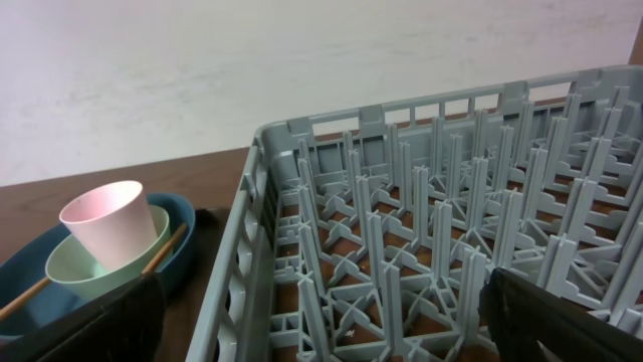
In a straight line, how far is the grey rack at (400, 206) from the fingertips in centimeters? approx. 30.2 cm
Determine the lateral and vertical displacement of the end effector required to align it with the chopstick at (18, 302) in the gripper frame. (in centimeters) left by 26.4 cm, then down by 14.5 cm
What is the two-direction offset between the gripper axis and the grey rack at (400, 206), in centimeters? right by 9.4 cm, then down by 11.6 cm
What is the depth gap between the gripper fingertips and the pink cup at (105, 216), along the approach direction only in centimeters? approx. 18.8 cm
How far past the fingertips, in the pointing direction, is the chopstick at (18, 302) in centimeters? approx. 14.0 cm
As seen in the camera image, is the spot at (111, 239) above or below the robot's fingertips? above
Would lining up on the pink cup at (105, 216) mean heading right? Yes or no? no
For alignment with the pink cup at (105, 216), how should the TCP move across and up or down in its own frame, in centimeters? left by 20.0 cm, then down by 8.6 cm
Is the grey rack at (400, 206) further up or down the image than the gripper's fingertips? up
